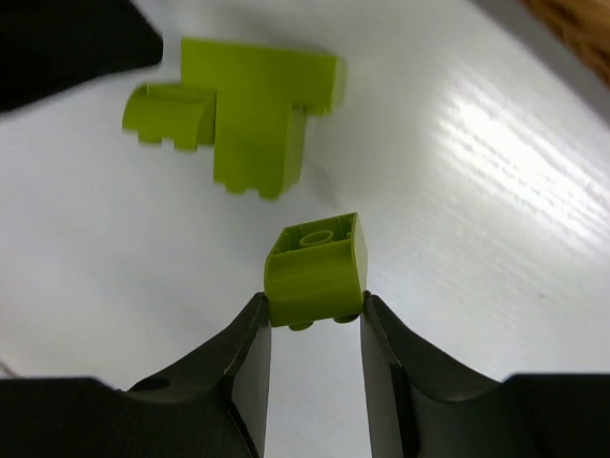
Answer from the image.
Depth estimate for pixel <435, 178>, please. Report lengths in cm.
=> 19.2
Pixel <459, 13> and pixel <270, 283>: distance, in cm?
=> 13.4
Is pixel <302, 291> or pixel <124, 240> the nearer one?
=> pixel <302, 291>
